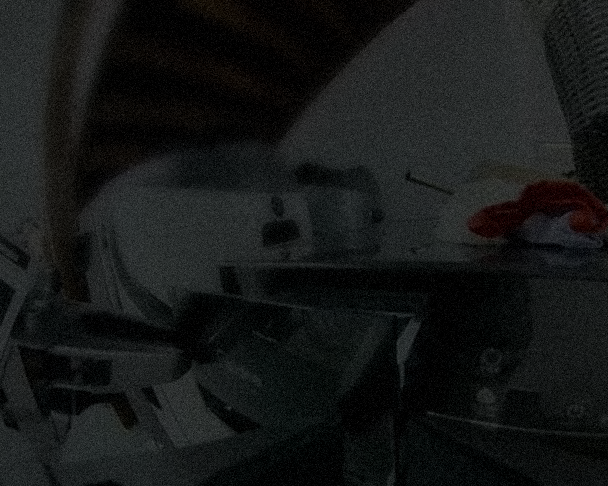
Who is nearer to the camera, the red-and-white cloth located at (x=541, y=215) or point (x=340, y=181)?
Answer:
The red-and-white cloth located at (x=541, y=215).
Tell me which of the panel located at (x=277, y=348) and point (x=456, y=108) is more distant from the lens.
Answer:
Point (x=456, y=108).
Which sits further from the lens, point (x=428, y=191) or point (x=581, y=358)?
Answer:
Point (x=428, y=191).
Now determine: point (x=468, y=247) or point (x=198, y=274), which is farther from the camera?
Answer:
Point (x=198, y=274).
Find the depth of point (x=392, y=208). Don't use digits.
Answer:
Sixty-two inches.
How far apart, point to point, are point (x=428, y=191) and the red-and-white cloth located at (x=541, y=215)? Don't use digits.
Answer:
Fifty-eight inches.
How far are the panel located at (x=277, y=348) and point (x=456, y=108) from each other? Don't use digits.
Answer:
Sixty-six inches.
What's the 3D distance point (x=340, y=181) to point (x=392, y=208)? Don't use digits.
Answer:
Twenty-three inches.
